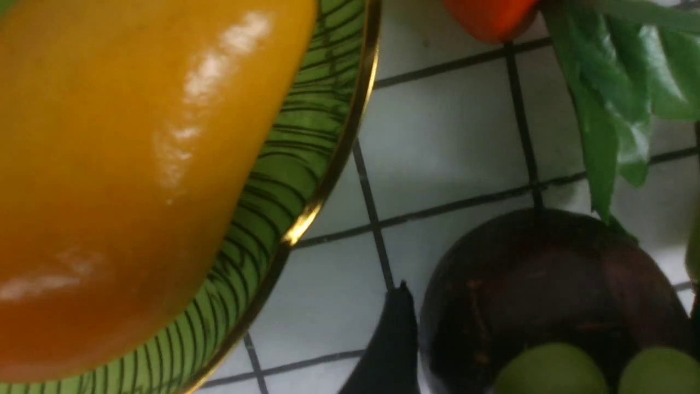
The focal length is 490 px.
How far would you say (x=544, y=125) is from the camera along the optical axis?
0.502 ft

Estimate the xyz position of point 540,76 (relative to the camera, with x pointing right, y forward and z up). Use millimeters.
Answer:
(54, 150, 39)

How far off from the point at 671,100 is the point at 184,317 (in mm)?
146

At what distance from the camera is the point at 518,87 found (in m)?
0.151

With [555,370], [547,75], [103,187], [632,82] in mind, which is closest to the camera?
[555,370]

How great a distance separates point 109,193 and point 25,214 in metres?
0.017

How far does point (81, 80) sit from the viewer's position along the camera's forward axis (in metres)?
0.101

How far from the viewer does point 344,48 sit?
12.1 centimetres

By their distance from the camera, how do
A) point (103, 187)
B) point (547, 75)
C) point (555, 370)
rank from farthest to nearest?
1. point (547, 75)
2. point (103, 187)
3. point (555, 370)

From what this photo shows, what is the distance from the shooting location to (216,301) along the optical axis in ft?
0.453

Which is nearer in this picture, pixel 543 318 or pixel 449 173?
pixel 543 318

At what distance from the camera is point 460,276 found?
0.410 feet

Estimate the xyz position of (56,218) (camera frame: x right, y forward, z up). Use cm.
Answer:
(-6.5, 10.6, -0.3)

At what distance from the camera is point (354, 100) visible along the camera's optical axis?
114 mm

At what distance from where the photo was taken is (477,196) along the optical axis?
15.8 centimetres

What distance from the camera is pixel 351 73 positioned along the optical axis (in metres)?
0.118

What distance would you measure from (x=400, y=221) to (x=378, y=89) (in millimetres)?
43

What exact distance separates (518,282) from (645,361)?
0.032 meters

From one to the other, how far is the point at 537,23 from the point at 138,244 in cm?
12.5

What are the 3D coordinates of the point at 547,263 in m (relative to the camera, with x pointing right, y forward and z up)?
(0.043, 0.113, -0.013)

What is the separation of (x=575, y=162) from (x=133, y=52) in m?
0.125

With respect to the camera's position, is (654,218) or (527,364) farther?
(654,218)

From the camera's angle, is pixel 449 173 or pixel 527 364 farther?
pixel 449 173
